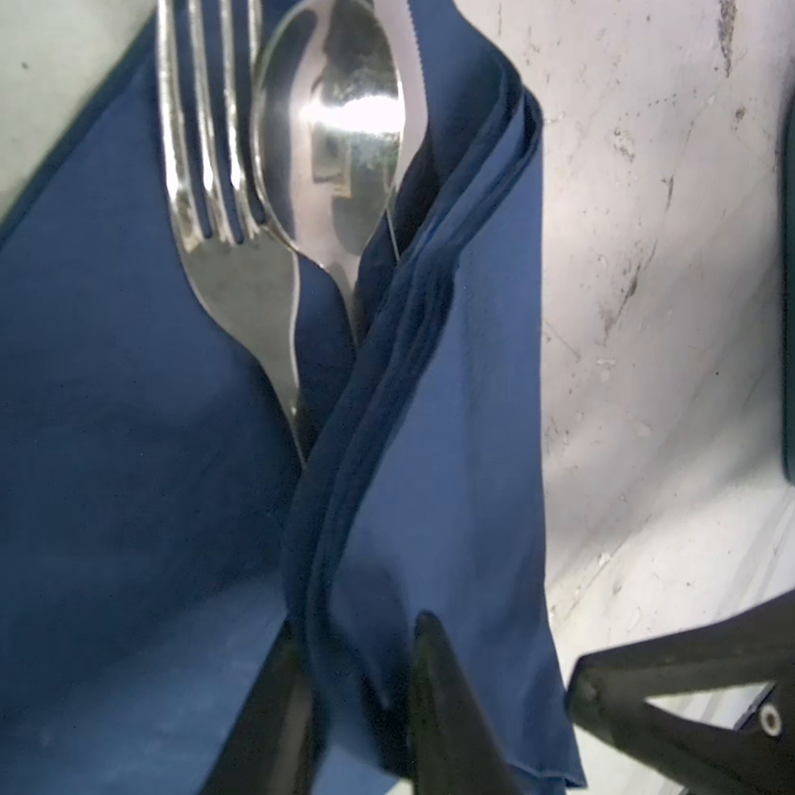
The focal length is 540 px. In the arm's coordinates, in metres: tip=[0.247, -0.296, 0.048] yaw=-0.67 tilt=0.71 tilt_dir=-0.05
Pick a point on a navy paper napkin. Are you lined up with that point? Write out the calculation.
Navy paper napkin: pixel (26, 487)
Going straight down, the gripper lands at: (362, 650)
Error right in the image ≈ -0.047 m
Error up in the image ≈ 0.028 m
Image right, in the arm's axes = (cos(yaw), sin(yaw)) = (cos(-0.67), sin(-0.67)) = (0.784, -0.621)
Image up, in the arm's axes = (-sin(yaw), cos(yaw)) = (0.621, 0.784)
Move = error right × image right + error up × image up = -0.047 × (0.784, -0.621) + 0.028 × (0.621, 0.784) = (-0.019, 0.051) m
New position = tip + move = (0.247, -0.296) + (-0.019, 0.051) = (0.228, -0.245) m
Length of the move = √((-0.019)² + 0.051²) = 0.054 m
Lined up (within 0.02 m)? 0.054 ≥ 0.02, so no
